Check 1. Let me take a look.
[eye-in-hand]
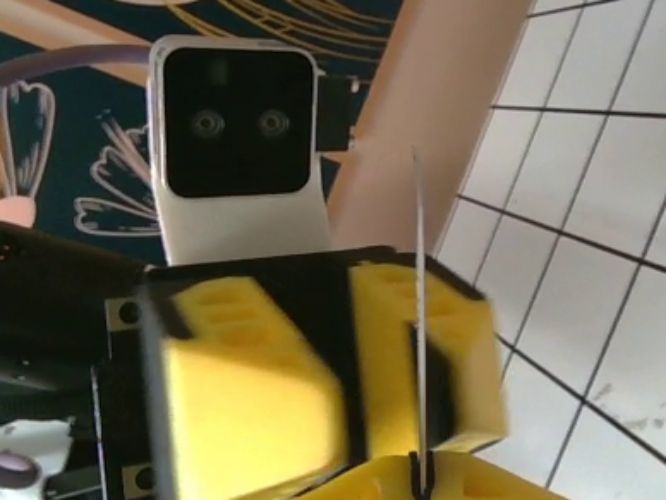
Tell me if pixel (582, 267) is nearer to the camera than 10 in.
no
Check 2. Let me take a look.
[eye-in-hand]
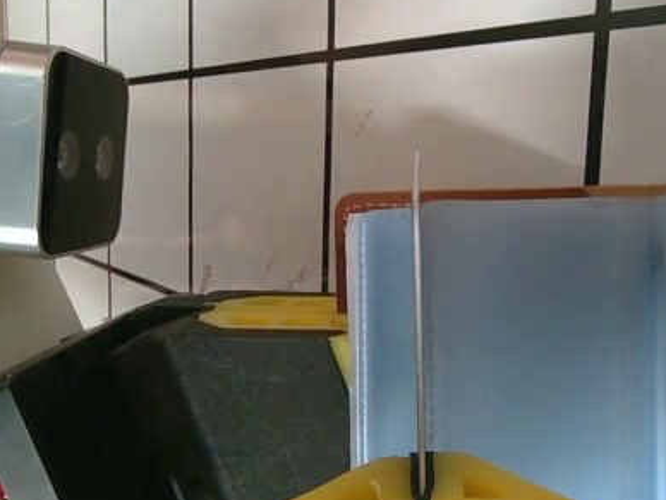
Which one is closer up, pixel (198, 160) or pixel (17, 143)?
pixel (17, 143)
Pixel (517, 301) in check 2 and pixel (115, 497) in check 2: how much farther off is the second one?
approximately 1.0 in
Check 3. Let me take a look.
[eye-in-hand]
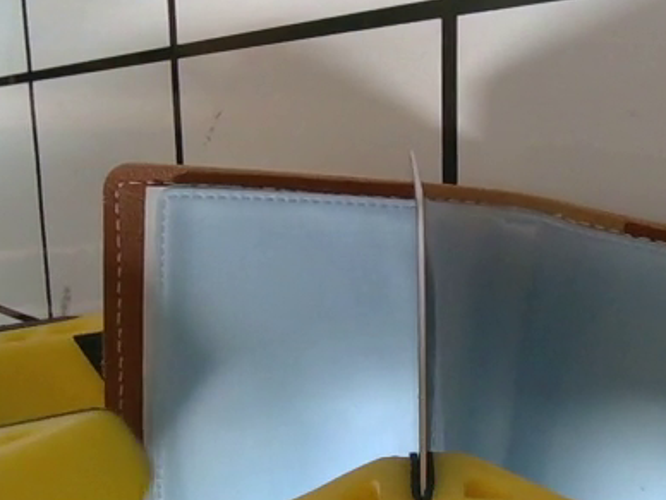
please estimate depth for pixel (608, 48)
approximately 4.4 in
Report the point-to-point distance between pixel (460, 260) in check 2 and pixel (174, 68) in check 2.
approximately 9.2 in
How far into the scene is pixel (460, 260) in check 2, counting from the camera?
approximately 4.5 in
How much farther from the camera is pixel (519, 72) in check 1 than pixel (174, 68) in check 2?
14.0 in
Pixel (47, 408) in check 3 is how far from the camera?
approximately 6.7 in
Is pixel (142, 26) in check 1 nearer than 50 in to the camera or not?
yes
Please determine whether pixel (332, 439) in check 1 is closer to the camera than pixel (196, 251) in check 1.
yes
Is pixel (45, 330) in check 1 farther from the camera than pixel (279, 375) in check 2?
yes
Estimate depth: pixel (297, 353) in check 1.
approximately 5.1 in
